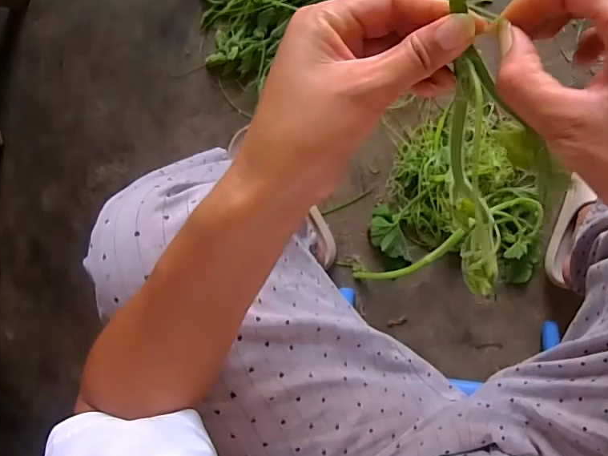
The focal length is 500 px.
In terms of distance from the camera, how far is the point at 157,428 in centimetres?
27.9

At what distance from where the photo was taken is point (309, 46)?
209 mm

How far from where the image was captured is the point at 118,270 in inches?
12.90

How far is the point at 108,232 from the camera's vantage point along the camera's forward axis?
344 millimetres

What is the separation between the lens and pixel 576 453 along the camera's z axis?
357 millimetres

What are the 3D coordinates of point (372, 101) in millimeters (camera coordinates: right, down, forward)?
(28, -52, 199)

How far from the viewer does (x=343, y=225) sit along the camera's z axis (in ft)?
2.57

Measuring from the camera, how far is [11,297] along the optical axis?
3.270ft

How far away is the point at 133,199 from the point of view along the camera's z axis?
0.36m

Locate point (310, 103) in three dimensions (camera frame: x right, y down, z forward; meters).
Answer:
(0.002, -0.051, 0.201)

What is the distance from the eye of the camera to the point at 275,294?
41.6cm

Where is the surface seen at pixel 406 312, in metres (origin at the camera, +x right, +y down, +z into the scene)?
(0.164, 0.139, 0.786)
